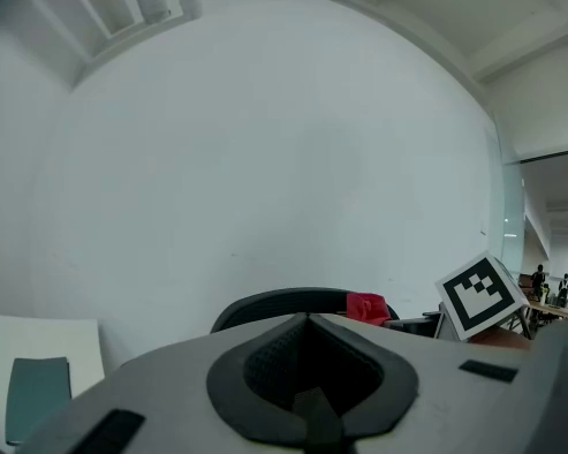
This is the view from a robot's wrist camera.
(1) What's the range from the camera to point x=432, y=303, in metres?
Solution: 0.606 m
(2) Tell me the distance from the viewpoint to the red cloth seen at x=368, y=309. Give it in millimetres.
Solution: 208 mm
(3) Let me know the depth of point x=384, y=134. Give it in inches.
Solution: 22.7 in
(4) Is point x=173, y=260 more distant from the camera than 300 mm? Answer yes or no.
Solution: yes
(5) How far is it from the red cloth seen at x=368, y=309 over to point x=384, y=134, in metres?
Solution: 0.675 m
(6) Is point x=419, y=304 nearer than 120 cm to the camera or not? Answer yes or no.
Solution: yes
